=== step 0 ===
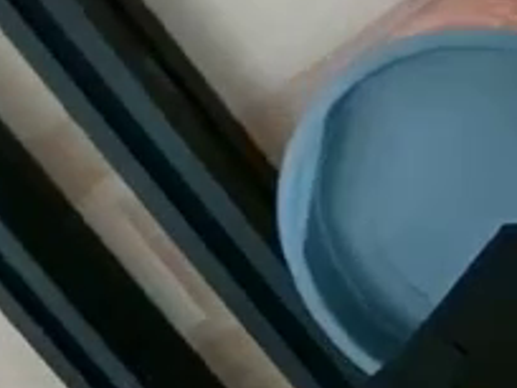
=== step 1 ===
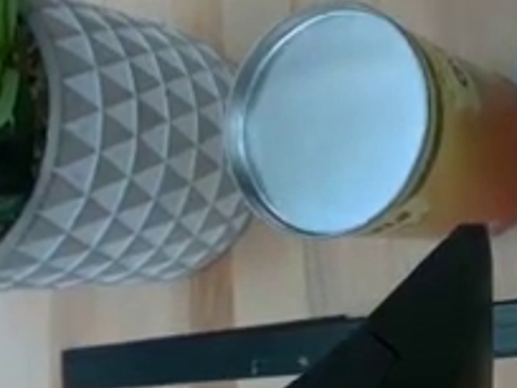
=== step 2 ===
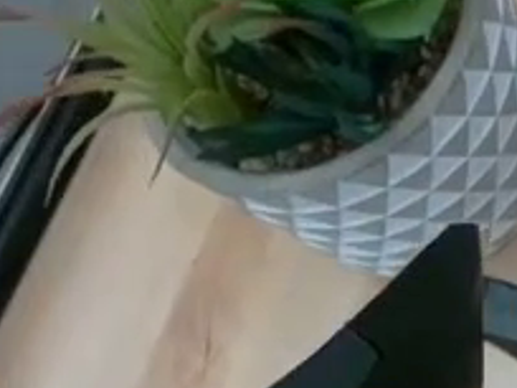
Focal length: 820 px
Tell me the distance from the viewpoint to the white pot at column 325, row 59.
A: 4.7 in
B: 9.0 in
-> B
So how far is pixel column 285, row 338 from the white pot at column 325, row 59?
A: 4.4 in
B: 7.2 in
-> B
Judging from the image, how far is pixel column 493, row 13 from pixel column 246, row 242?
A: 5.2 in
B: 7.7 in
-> B
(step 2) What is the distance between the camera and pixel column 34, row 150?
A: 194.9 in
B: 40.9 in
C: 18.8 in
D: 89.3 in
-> C
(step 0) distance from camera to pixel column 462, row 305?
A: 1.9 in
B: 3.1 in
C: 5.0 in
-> B
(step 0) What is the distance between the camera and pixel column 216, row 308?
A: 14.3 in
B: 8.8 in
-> B
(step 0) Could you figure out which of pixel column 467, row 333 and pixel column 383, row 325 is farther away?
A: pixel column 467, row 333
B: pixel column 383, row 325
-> B
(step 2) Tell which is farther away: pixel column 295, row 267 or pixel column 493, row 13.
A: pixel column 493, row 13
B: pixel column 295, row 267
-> B
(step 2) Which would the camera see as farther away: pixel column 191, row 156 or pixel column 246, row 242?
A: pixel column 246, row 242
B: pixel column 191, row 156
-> A
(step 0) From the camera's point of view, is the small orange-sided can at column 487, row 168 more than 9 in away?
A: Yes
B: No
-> B
